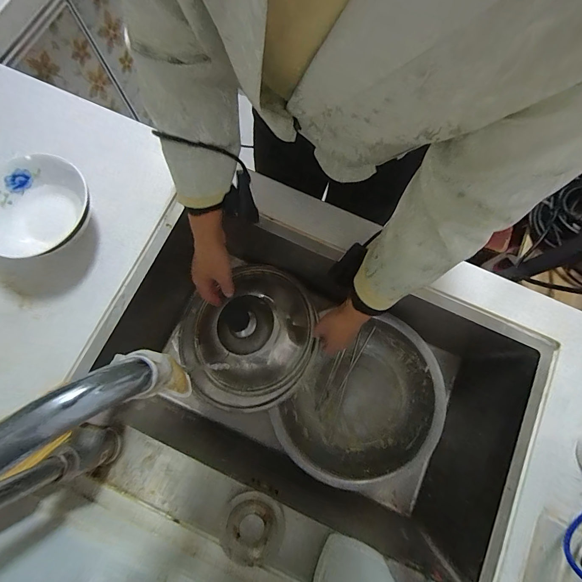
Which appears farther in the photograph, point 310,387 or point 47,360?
point 310,387

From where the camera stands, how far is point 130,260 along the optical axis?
523 millimetres

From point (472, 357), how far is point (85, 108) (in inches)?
33.74

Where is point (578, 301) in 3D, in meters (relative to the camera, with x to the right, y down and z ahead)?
(0.740, 0.028, 0.858)

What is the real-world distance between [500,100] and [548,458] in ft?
1.637

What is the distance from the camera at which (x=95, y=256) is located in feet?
1.702

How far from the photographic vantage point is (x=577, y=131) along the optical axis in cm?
20.6

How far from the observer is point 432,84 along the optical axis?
9.16 inches

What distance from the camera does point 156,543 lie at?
421 millimetres

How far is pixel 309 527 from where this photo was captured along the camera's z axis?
0.445 meters

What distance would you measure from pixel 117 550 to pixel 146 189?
0.504 meters

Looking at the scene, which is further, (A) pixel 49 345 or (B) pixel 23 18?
(B) pixel 23 18

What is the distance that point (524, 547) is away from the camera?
1.447 ft

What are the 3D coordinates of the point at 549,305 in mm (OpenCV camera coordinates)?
(411, 23, 530)

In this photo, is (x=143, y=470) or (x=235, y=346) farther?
(x=235, y=346)

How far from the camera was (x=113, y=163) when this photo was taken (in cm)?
56.2

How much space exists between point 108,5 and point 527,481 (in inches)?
53.80

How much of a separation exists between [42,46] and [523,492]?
4.109 feet

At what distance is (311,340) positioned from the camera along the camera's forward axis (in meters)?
0.620

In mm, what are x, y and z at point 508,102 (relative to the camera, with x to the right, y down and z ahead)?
(132, -115, 202)

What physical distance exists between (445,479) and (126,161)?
30.90 inches

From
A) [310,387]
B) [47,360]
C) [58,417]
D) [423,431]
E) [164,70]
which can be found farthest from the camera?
[310,387]

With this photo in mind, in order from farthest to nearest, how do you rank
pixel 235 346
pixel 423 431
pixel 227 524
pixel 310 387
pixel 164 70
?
pixel 310 387 > pixel 235 346 > pixel 423 431 > pixel 227 524 > pixel 164 70
